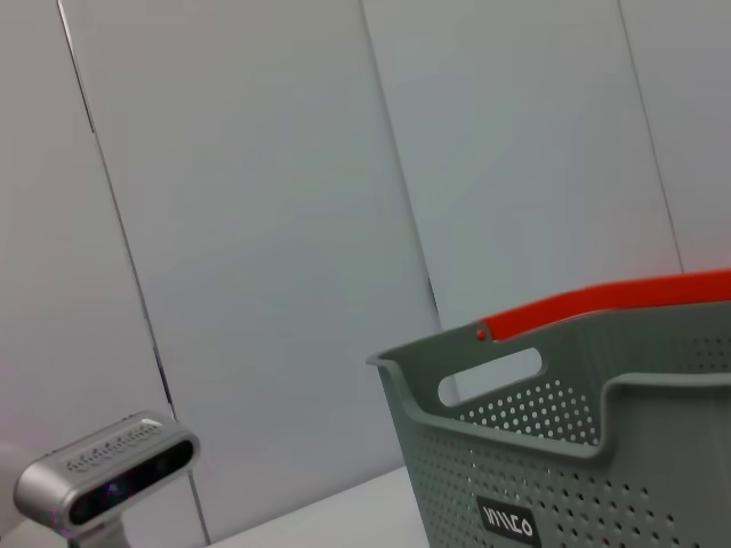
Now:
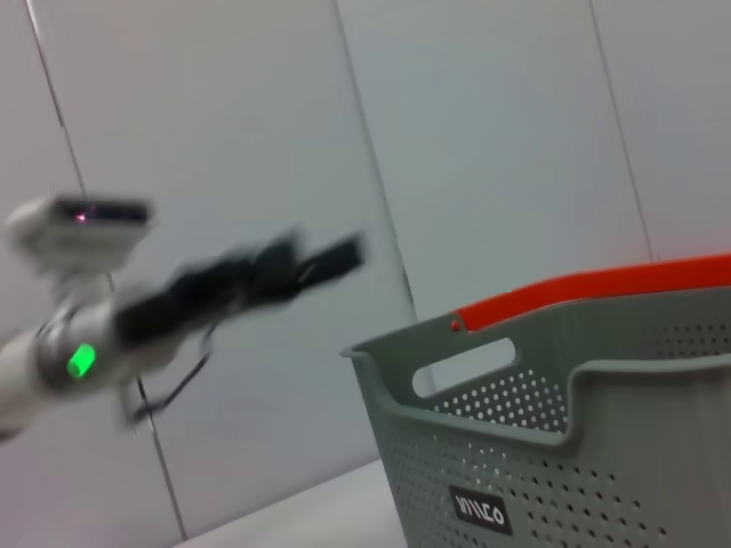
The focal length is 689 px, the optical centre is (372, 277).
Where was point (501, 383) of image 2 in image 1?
[528, 393]
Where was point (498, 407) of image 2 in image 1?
[524, 417]
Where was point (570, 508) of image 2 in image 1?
[601, 521]
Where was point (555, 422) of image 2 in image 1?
[582, 434]
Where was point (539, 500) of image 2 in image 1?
[569, 513]
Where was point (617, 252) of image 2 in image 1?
[646, 262]
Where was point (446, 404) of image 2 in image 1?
[471, 414]
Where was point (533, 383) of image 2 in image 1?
[560, 393]
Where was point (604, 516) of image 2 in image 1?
[637, 530]
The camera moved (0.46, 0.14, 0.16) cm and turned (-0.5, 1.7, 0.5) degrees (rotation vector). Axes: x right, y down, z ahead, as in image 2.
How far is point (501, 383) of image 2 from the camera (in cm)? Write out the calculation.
Same point in image 1: (528, 393)
Lens distortion: small
Without the rotation = (528, 393) rotated by (0.5, -1.7, -0.5) degrees = (507, 385)
Parallax in x = 507 - 501 = 6 px, too small to triangulate
Depth: about 62.9 cm
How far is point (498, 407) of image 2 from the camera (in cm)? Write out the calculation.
Same point in image 1: (524, 417)
Lens distortion: small
Without the rotation = (524, 417) rotated by (0.5, -1.7, -0.5) degrees = (504, 409)
Parallax in x = 504 - 498 = 6 px, too small to triangulate
Depth: about 62.4 cm
